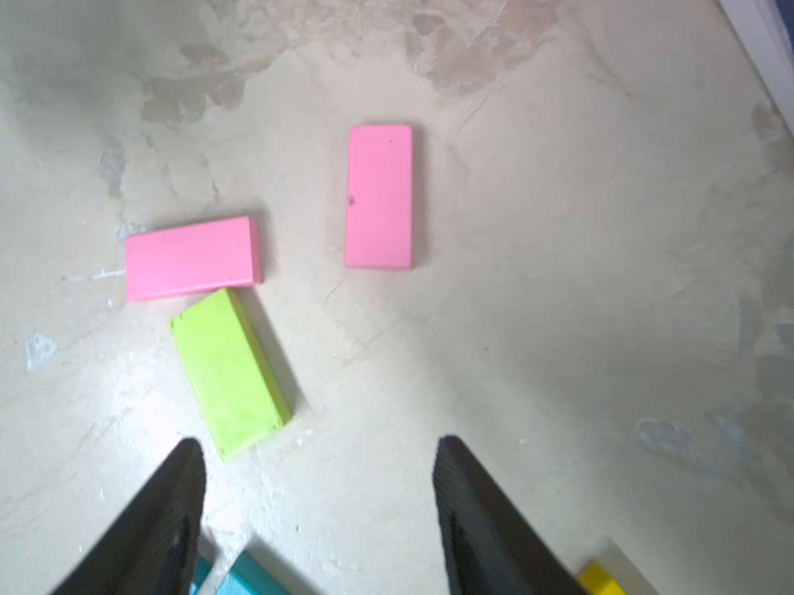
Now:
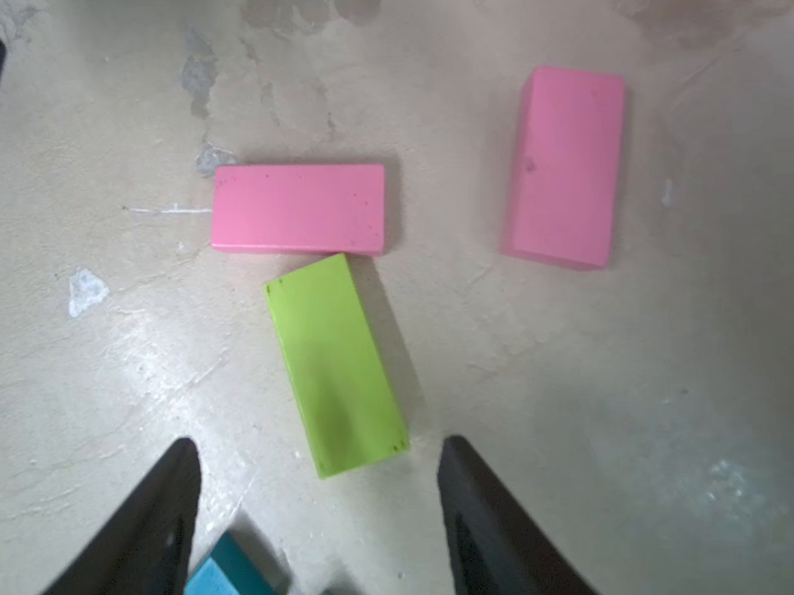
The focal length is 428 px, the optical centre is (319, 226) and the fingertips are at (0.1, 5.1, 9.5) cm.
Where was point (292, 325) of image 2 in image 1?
[193, 349]
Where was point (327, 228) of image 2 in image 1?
[213, 270]
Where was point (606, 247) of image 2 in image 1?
[409, 253]
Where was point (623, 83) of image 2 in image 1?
[413, 128]
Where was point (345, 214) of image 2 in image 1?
[224, 258]
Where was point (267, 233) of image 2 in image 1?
[170, 281]
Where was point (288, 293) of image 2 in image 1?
[187, 325]
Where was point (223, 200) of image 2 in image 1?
[134, 262]
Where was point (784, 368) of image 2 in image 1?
[553, 319]
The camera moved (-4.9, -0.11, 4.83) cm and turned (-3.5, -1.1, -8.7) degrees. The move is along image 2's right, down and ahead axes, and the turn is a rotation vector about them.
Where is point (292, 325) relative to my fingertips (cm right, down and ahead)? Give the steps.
In image 1: (193, 349)
Lens distortion: small
Without the rotation = (193, 349) rotated by (3.5, 1.1, 8.7) degrees = (189, 301)
Parallax in x = 189 - 292 = -103 px
Pixels from centre = 189 - 319 = -130 px
Depth = (focal length × move right - pixels from centre × move ahead) / parallax = (428 × (-4.9) - (-130) × 4.83) / (-103) = (-2097.2 - (-627.9)) / (-103) = -1469.3 / (-103) = 14.3 cm
Right of the camera ≈ -0.9 cm
Down from the camera ≈ 3.1 cm
Offset = (right, down, depth) - fingertips = (-0.9, 3.1, 14.3) - (0.1, 5.1, 9.5) = (-1.0, -2.0, 4.8) cm
Is that point where the fingertips would close? no
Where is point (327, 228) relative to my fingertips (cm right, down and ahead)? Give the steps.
In image 1: (213, 270)
Lens distortion: small
Without the rotation = (213, 270) rotated by (3.5, 1.1, 8.7) degrees = (219, 228)
Parallax in x = 219 - 327 = -108 px
Pixels from centre = 219 - 319 = -100 px
Depth = (focal length × move right - pixels from centre × move ahead) / parallax = (428 × (-4.9) - (-100) × 4.83) / (-108) = (-2097.2 - (-483)) / (-108) = -1614.2 / (-108) = 14.9 cm
Right of the camera = (x - centre x) × depth / focal length = (327 - 319) × 14.9 / 428 = 0.3 cm
Down from the camera = (y - centre y) × depth / focal length = (228 - 226) × 14.9 / 428 = 0.1 cm
Offset = (right, down, depth) - fingertips = (0.3, 0.1, 14.9) - (0.1, 5.1, 9.5) = (0.2, -5.0, 5.4) cm
Is that point where the fingertips would close? no
